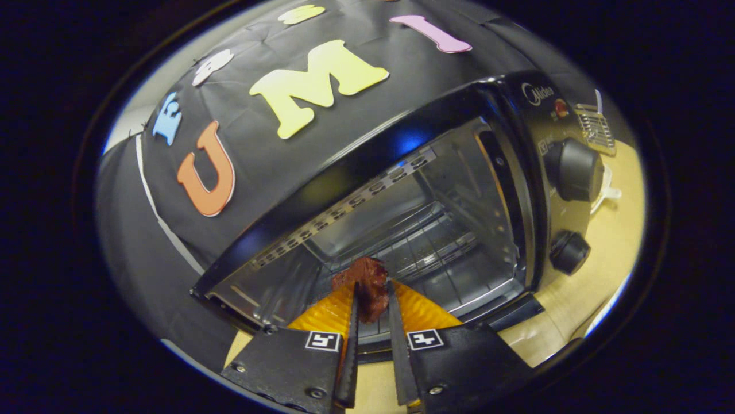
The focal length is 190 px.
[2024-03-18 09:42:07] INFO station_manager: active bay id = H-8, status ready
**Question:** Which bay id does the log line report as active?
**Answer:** Bay H-8

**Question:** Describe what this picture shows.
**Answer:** Your gripper holds a reddish-brown lump in front of a black Midea oven, with colourful letters on a black backdrop behind it.

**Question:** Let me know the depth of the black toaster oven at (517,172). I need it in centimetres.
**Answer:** 6.5

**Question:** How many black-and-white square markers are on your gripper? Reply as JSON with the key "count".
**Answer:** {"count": 2}

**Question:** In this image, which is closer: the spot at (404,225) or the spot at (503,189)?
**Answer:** spot at (503,189)

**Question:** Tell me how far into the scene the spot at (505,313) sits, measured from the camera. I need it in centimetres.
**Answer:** 9.4

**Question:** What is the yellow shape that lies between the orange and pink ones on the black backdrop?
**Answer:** It is a yellow letter M.

